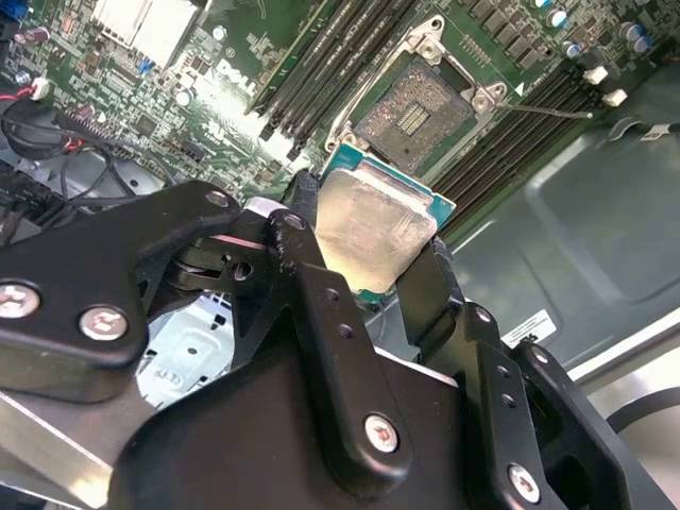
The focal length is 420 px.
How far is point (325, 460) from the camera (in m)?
0.061
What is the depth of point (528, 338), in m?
0.219
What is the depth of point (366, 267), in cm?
15.3
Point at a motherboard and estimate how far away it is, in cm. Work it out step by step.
Location: (241, 90)
Endpoints: (60, 109), (610, 109)
Apparent span = 610 - 60 = 550 px
Actual span ≈ 34.5 cm
Depth = focal length * actual span / apparent span = 420 * 34.5 / 550 = 26.3 cm
